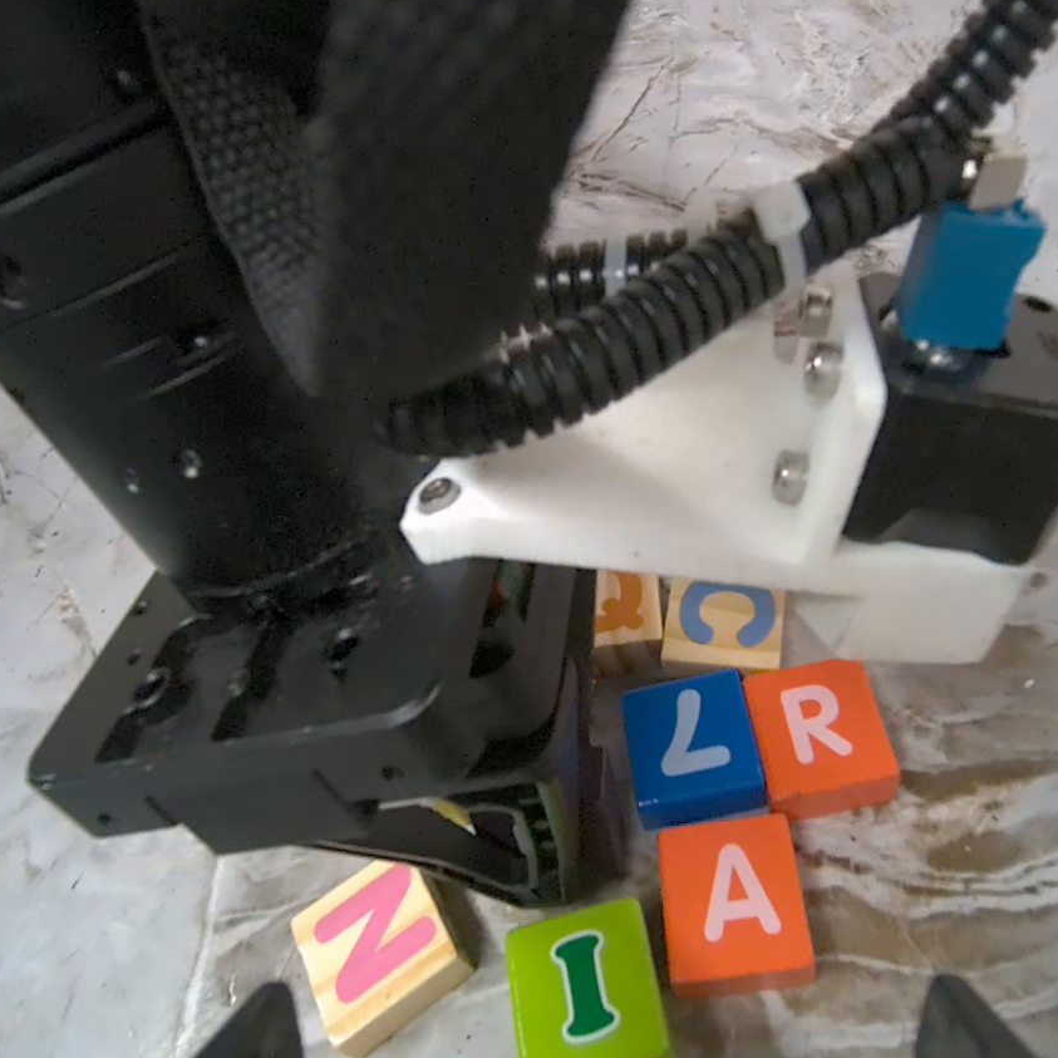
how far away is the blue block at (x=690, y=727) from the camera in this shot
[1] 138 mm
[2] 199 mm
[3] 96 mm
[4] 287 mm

[2] 199 mm

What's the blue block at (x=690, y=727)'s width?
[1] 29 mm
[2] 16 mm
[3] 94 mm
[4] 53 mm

[1] 29 mm

